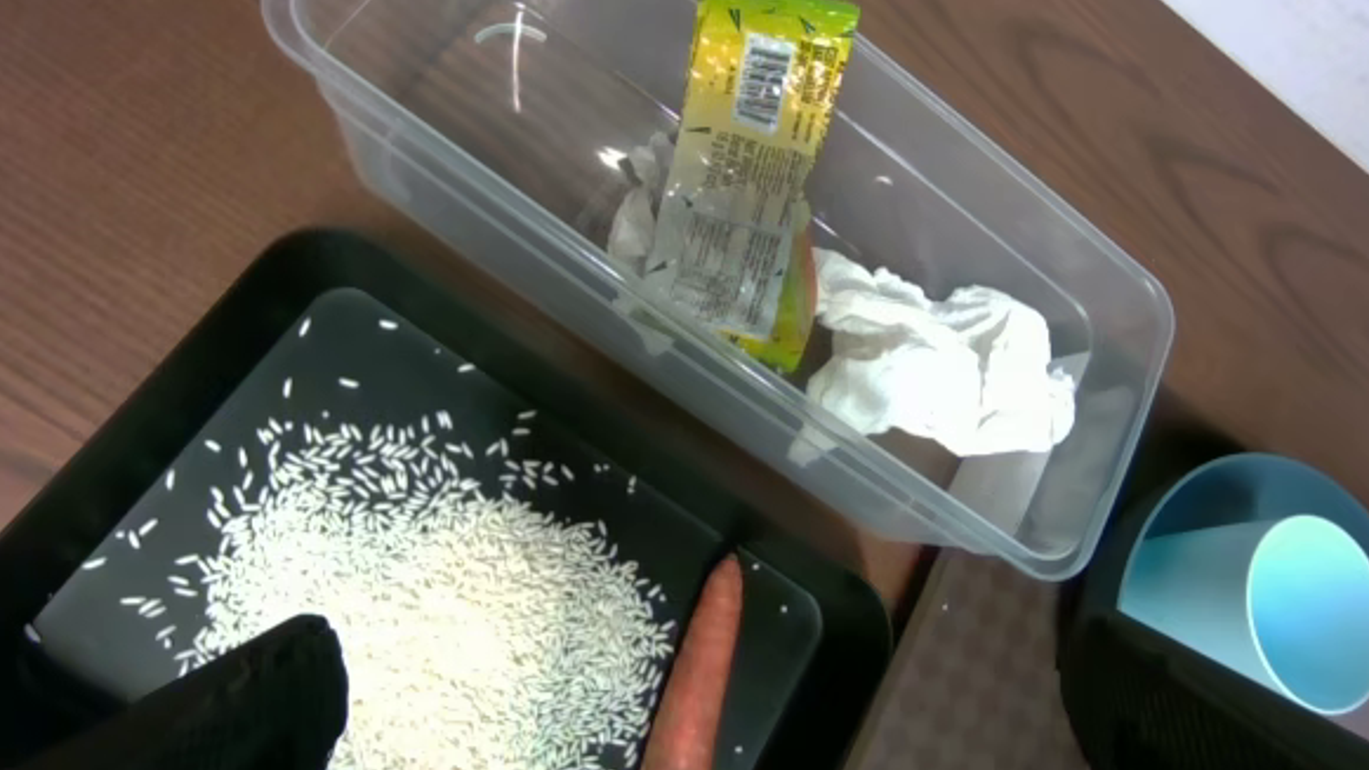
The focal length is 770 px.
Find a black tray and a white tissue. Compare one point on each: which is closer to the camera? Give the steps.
Black tray: at (24, 688), depth ≈ 24.2 cm
White tissue: at (936, 370), depth ≈ 30.6 cm
Comparison: 24.2 < 30.6
Answer: black tray
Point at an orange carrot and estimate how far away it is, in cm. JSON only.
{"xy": [679, 759], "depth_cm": 27.9}
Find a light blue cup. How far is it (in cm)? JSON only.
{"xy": [1245, 582], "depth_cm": 29.4}
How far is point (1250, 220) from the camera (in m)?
0.463
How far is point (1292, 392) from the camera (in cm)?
44.5
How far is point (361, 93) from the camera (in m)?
0.221
